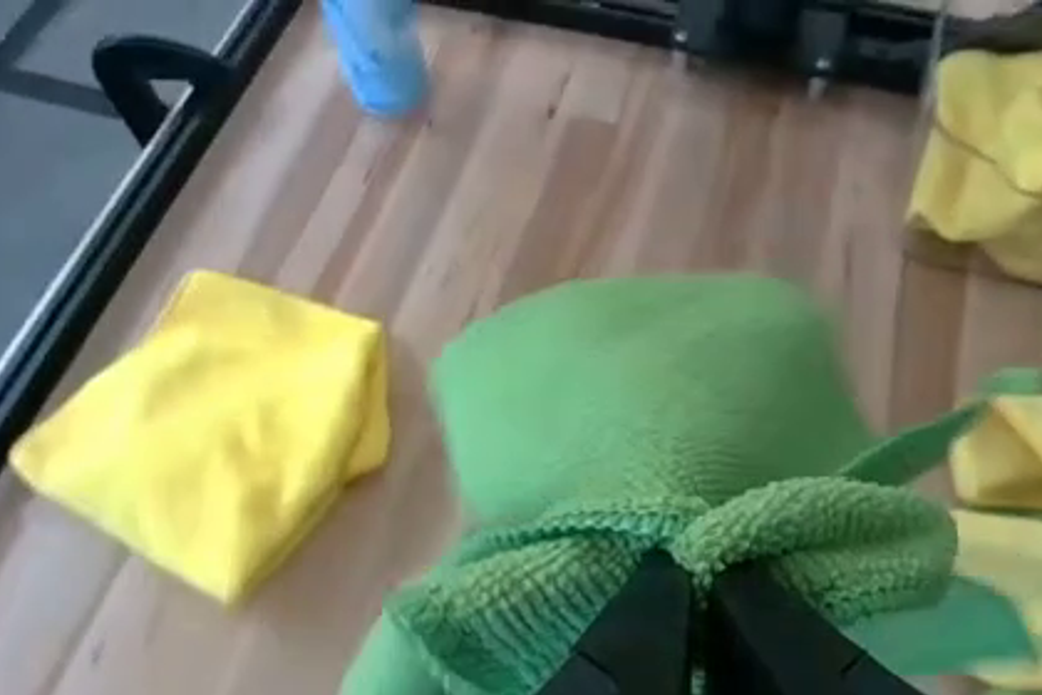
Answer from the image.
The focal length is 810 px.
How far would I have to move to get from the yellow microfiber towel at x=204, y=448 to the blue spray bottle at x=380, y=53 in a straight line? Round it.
~30 cm
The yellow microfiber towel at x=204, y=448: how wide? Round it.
18 cm, roughly.
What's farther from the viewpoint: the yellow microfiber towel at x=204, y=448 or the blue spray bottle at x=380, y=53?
The blue spray bottle, it's more distant.
